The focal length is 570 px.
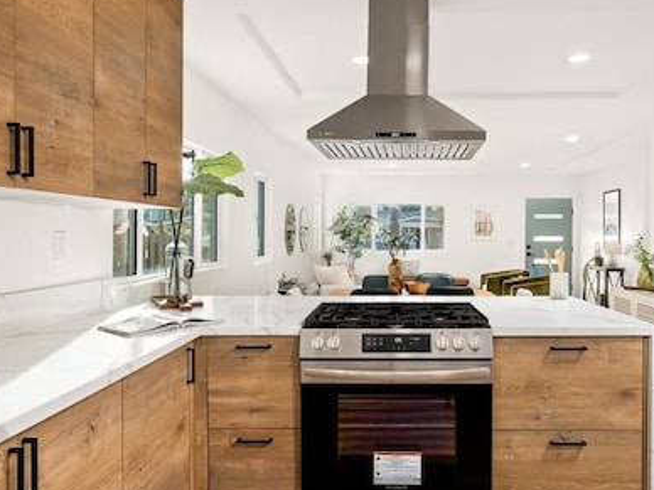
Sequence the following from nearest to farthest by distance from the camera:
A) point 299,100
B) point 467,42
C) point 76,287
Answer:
1. point 76,287
2. point 467,42
3. point 299,100

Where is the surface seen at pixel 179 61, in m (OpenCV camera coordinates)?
(-0.65, -0.82, 2.63)

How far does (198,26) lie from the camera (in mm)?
3094

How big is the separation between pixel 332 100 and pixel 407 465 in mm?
3479

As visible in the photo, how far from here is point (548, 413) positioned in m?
2.09

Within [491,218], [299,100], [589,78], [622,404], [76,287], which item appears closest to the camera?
[622,404]

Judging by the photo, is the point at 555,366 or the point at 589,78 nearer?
the point at 555,366

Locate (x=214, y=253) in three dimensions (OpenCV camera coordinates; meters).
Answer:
(-0.86, 0.06, 4.58)

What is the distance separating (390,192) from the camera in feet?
35.4

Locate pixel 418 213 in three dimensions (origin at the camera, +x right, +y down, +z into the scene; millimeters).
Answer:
(1778, -616, 10777)

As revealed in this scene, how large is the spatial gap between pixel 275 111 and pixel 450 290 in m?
3.48

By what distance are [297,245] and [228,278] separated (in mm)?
3295

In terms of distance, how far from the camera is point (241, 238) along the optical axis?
515cm

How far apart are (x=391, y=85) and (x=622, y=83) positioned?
2.57 meters

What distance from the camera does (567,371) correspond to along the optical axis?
2.08 m

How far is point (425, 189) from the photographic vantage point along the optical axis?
10714mm

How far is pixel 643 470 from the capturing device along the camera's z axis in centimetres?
206

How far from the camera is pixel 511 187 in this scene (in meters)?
10.5

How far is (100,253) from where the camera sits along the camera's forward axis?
276 centimetres

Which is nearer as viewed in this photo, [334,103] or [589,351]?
[589,351]

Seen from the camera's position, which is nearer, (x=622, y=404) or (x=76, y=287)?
(x=622, y=404)

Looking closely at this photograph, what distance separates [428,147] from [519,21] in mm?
1005

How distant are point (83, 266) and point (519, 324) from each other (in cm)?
188
